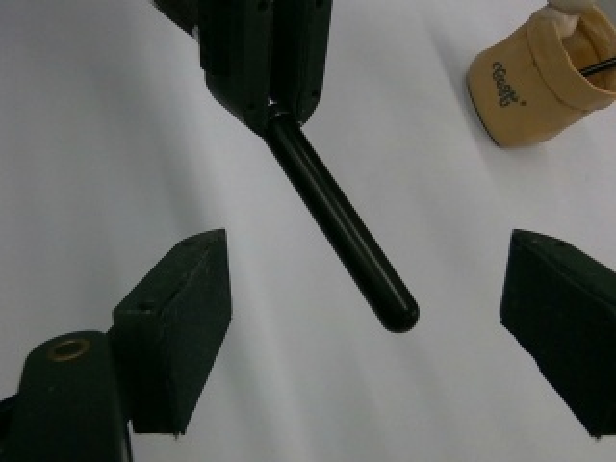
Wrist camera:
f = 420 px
<question>What's farther from the viewpoint: the spot at (357, 395) or the spot at (414, 101)?</question>
<answer>The spot at (414, 101)</answer>
<question>Is the spot at (193, 436) further back in the scene than the spot at (258, 218)? Yes or no?</question>
<answer>No</answer>
<question>Check whether the spot at (51, 70) lies at a greater depth than the spot at (135, 349). Yes or no?</question>
<answer>Yes</answer>
<question>Roughly how far is the spot at (51, 70) from the spot at (135, 349) in the actual scene? (Unit: millimetres)</question>
<answer>Roughly 206 mm</answer>
<question>Find the distance between the spot at (566, 251) and the camera. (Unit: millimetres)</question>
<answer>Roughly 83 mm</answer>
